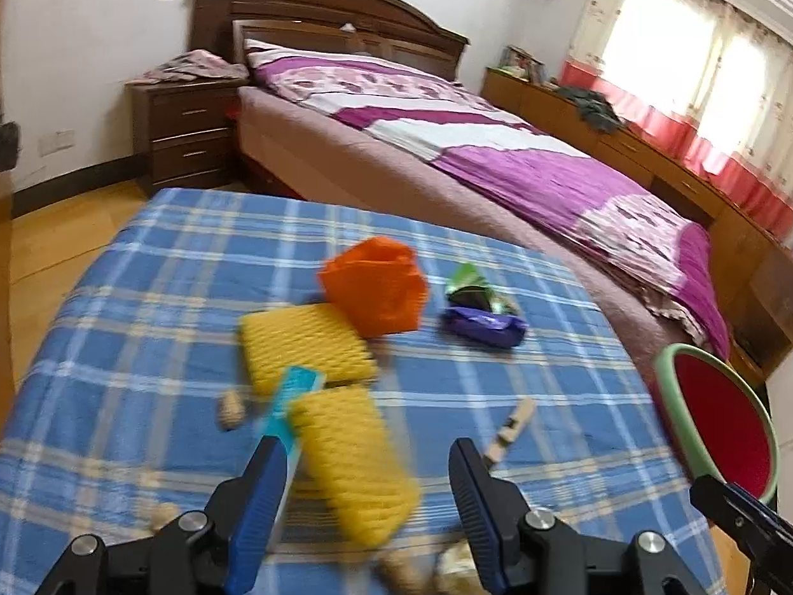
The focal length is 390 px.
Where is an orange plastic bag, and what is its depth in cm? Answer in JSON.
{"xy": [375, 281], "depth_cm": 26.7}
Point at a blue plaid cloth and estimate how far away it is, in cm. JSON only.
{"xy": [110, 431], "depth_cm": 19.7}
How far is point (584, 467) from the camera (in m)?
0.26
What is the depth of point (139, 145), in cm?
134.0
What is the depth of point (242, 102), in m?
1.35
